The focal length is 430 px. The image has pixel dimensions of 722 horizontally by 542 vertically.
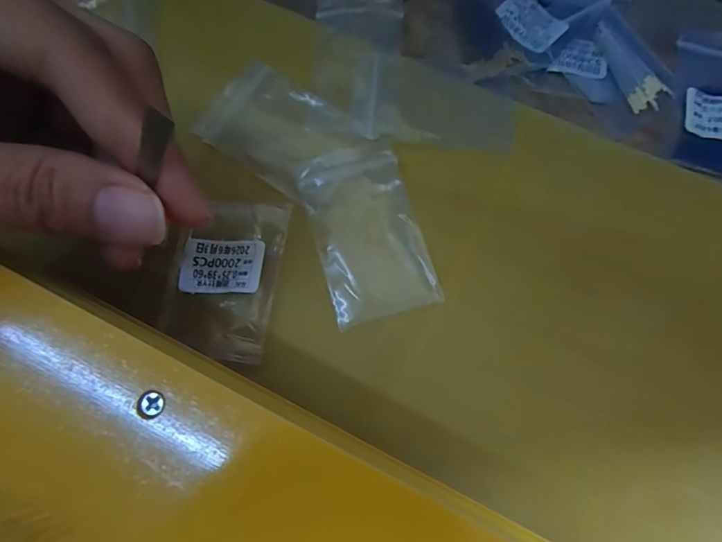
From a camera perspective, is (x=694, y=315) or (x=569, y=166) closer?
(x=694, y=315)

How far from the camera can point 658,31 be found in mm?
184

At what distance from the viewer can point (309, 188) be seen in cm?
16.0

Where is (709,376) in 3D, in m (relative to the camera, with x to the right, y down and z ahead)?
(0.115, 0.035, 0.141)

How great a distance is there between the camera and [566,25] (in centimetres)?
18.4

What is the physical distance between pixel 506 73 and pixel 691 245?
9.7 cm

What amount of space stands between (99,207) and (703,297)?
18.6cm

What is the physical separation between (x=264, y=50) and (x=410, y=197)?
0.326 feet

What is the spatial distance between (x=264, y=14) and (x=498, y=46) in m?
0.110

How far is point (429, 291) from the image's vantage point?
15.1cm

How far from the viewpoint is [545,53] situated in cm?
18.1

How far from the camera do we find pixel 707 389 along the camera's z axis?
0.459 ft

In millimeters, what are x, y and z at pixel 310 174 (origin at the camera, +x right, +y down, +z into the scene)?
(-19, -37, 161)

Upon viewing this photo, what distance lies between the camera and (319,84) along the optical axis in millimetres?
174

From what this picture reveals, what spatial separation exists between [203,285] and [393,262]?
69 millimetres

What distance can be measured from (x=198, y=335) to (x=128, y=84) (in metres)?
0.081

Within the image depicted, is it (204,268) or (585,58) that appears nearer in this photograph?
(204,268)

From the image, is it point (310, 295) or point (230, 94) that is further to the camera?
point (230, 94)

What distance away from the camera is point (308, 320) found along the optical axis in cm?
14.9

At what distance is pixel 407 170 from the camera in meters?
0.161

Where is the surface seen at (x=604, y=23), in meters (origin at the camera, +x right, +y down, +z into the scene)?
(0.106, -0.108, 0.185)
